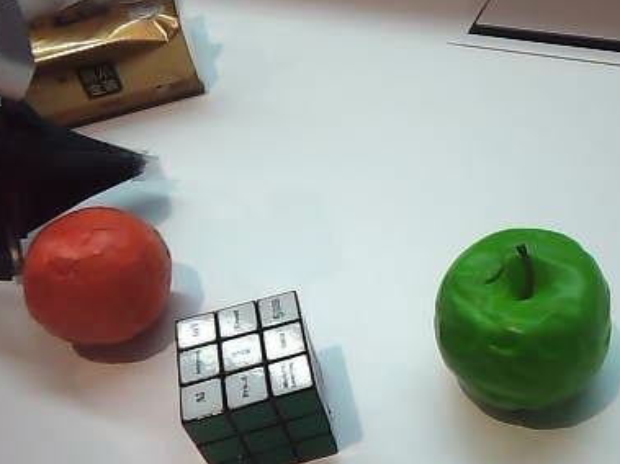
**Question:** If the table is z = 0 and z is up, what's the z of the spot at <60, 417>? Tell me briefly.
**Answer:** Measured up from the table, the spot at <60, 417> is at 0.000 metres.

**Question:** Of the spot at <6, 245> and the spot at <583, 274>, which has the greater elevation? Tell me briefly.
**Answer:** The one that's higher is the spot at <583, 274>.

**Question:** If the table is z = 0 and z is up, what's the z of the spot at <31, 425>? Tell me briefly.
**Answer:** The spot at <31, 425> is 0.000 metres above the table.

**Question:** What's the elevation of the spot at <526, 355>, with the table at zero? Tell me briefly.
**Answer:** Measured up from the table, the spot at <526, 355> is at 0.058 metres.

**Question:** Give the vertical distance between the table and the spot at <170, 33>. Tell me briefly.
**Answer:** Measured up from the table, the spot at <170, 33> is at 0.052 metres.

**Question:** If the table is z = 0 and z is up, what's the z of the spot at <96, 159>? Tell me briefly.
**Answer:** Measured up from the table, the spot at <96, 159> is at 0.045 metres.

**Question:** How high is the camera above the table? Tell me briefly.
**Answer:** The camera is 0.317 metres above the table.

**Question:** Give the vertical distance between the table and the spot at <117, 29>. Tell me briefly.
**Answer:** Measured up from the table, the spot at <117, 29> is at 0.059 metres.

